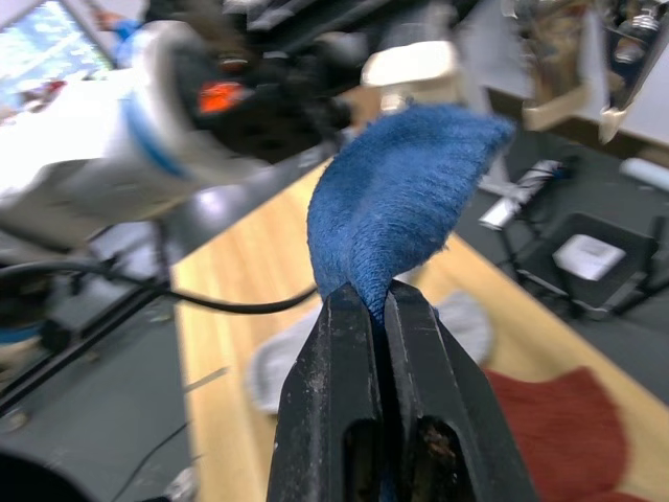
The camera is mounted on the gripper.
What distance separates the surface at (143, 133) from the camera?
~15.0 centimeters.
How far away from the viewer does the surface at (330, 302) sit?
~8.2 centimeters.
Depth comparison between the surface at (212, 342) and the surface at (270, 92): which is farther?
The surface at (212, 342).
Is the surface at (204, 133) farther from the camera than the surface at (501, 373), or is it the other way around?
The surface at (501, 373).
what depth is the surface at (610, 471) at
~22.8 centimeters.
